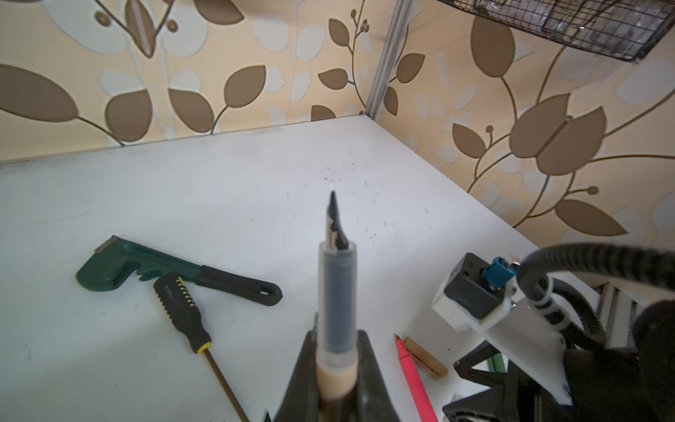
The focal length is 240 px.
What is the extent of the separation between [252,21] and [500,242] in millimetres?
651

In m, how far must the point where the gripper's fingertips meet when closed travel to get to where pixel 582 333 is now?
0.175

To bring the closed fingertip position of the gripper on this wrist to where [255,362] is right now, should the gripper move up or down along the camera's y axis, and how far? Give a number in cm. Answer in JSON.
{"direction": "down", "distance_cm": 10.2}

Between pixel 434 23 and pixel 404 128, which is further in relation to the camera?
pixel 404 128

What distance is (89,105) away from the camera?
0.392 meters

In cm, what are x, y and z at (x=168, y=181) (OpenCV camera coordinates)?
(-28.6, -4.6, 39.8)

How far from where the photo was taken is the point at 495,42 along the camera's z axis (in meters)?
0.523

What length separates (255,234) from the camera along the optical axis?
36.5cm

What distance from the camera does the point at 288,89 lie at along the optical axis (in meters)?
0.594

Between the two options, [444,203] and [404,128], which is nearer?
[444,203]

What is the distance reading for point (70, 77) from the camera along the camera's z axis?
1.185 ft

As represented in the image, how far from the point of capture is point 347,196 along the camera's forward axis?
478 millimetres

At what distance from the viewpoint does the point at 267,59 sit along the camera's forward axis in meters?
0.521

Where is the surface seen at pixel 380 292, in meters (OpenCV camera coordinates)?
(0.064, 0.113, 0.347)

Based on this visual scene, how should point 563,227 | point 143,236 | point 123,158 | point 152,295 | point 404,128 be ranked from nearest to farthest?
point 152,295 < point 143,236 < point 123,158 < point 563,227 < point 404,128

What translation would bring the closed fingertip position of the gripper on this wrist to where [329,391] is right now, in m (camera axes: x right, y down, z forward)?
(-0.001, -0.006, -0.031)

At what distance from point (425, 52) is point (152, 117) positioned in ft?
2.210

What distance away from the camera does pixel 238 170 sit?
1.500ft

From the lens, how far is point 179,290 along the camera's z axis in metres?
0.260

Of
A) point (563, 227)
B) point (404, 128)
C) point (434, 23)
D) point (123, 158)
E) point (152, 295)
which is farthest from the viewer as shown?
point (404, 128)

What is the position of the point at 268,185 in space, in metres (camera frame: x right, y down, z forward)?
(-0.130, -0.044, 0.447)

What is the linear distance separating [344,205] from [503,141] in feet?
1.394

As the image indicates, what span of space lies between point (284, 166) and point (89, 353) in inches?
14.54

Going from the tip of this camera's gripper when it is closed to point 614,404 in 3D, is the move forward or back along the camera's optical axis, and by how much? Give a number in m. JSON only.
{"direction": "forward", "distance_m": 0.039}

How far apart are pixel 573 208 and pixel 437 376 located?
0.479 meters

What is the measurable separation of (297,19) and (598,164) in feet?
2.185

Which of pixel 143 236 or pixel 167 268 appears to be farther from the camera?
pixel 143 236
